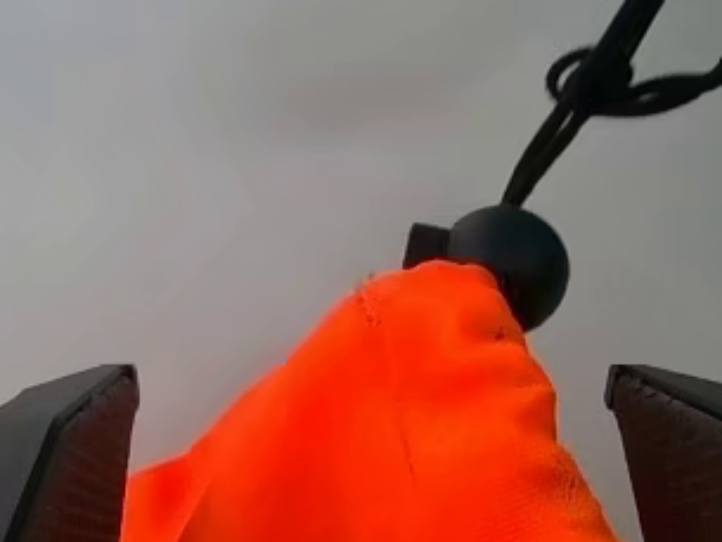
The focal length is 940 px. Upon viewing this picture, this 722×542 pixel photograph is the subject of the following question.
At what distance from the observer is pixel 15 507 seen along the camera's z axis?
0.222 ft

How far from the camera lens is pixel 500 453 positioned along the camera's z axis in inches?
3.63

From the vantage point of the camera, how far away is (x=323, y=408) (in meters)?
0.106

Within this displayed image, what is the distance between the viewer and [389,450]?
98mm

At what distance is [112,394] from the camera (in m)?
0.101

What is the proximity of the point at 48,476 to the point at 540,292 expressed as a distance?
69mm

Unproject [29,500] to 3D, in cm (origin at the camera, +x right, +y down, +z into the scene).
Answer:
(-2.5, 1.8, 7.0)

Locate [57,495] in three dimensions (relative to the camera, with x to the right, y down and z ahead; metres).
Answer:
(-0.026, 0.019, 0.077)

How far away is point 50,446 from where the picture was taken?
78mm

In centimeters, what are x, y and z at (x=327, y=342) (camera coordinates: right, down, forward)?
(-0.4, 0.9, 11.6)

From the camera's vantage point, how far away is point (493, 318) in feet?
0.350

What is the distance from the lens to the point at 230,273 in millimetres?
162

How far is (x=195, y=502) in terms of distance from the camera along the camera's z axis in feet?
0.394
